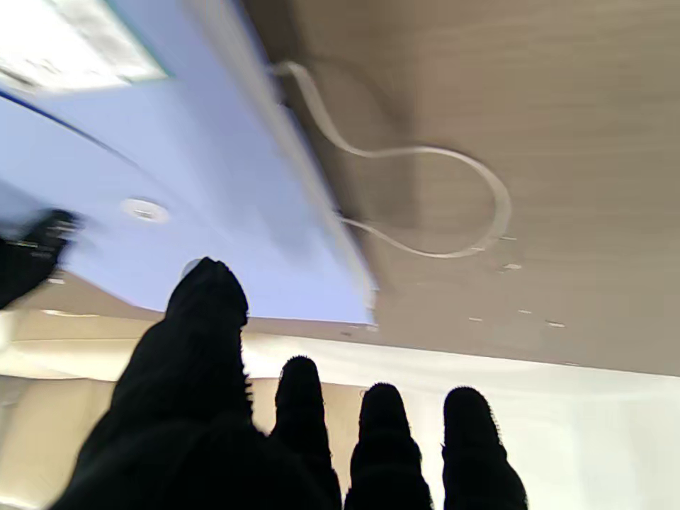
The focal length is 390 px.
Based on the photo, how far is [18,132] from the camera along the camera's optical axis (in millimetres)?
167

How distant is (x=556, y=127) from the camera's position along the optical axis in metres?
0.148

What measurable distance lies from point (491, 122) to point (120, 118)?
0.476ft

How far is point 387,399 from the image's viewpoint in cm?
13.2

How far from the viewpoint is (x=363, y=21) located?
120mm

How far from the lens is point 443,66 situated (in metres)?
0.131

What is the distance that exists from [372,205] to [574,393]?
1.188 ft

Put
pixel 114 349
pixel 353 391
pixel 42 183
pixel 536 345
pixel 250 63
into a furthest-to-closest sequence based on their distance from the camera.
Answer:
pixel 114 349 → pixel 353 391 → pixel 536 345 → pixel 42 183 → pixel 250 63

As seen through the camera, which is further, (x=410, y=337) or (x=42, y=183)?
(x=410, y=337)

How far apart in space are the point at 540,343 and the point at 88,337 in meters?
0.708

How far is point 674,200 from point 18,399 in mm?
930

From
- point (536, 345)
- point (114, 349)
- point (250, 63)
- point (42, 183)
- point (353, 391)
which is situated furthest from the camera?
point (114, 349)

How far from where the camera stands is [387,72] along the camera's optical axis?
5.31 inches

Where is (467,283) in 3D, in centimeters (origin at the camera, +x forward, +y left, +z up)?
(28.7, -9.1, -2.1)

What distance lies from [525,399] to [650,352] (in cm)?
12.6

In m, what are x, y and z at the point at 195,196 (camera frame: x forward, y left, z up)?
(0.200, 0.076, 0.031)

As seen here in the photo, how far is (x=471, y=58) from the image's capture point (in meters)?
0.127

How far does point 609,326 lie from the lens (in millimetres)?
322

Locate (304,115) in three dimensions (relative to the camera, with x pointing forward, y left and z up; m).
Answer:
(0.158, 0.015, 0.057)

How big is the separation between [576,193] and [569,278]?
97mm

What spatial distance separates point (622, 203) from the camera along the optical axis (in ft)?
0.600

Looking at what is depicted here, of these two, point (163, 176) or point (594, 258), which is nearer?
point (163, 176)

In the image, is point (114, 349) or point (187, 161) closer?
point (187, 161)
